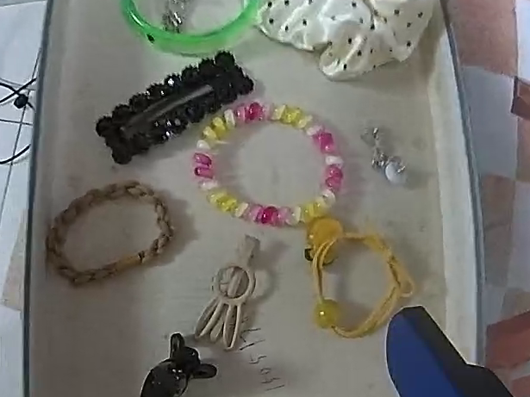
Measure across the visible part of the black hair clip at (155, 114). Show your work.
True span ~ 7.9 cm
Edges: (106, 143), (239, 67)
Span in the image = sqrt((239 - 106)**2 + (143 - 67)**2) = 153 px
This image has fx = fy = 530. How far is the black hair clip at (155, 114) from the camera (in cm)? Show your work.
Distance = focal length * true span / span in the image = 530 * 7.9 / 153 = 27.4 cm
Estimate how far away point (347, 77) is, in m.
0.272
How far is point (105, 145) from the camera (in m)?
0.268
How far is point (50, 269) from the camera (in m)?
0.249
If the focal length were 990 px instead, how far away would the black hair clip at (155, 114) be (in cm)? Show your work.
Distance = focal length * true span / span in the image = 990 * 7.9 / 153 = 51.1 cm
